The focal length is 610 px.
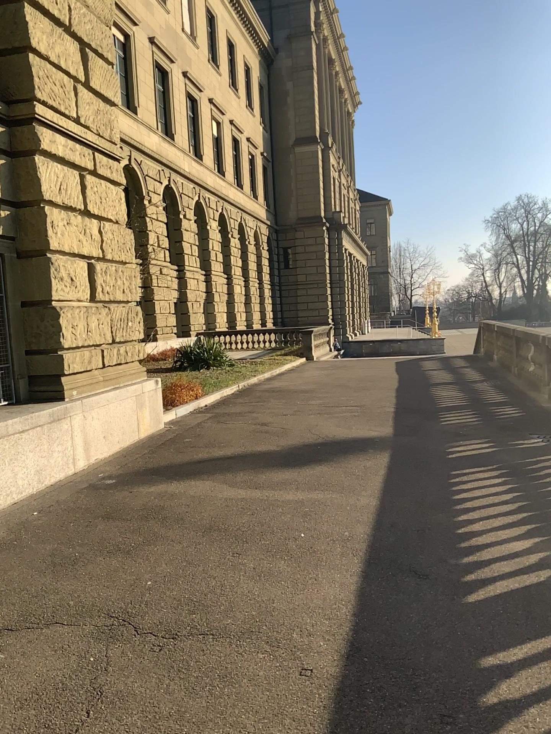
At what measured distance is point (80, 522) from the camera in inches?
187

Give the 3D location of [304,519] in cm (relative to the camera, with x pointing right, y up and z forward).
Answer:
(23, -123, 466)

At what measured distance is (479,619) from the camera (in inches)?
125

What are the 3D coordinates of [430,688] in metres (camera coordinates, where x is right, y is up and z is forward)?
(0.66, -1.39, 2.58)

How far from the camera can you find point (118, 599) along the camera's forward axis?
11.1 feet

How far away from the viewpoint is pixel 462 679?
2648 mm

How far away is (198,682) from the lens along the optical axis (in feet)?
8.61

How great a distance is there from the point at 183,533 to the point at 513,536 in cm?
232

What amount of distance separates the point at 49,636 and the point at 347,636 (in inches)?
58.2

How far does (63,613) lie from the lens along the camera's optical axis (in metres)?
3.28

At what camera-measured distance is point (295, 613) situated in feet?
10.6

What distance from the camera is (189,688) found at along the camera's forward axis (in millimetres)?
2584

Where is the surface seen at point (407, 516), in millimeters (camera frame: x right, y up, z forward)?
(1034, -1221, 4727)

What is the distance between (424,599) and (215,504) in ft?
6.78

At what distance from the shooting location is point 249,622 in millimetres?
3158
